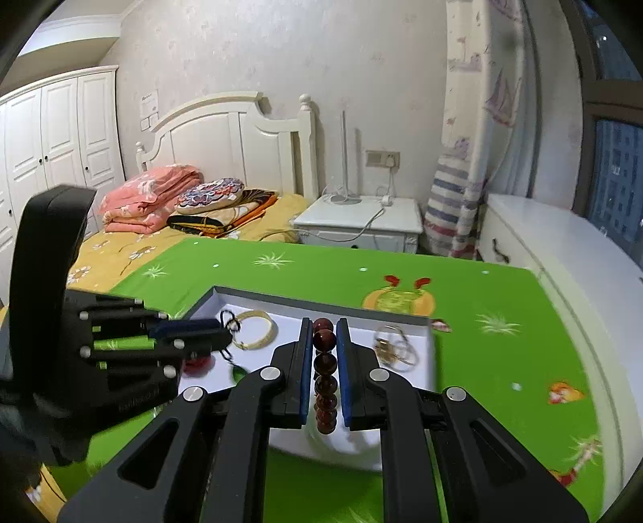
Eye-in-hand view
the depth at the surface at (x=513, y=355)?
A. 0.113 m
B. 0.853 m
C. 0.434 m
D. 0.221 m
D
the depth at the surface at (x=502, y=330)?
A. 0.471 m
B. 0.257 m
B
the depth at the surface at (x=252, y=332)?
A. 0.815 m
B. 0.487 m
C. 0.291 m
C
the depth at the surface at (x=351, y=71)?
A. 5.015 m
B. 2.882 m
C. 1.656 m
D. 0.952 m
D
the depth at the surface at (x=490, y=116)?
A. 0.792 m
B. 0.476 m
B
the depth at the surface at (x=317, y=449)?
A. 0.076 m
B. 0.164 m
B
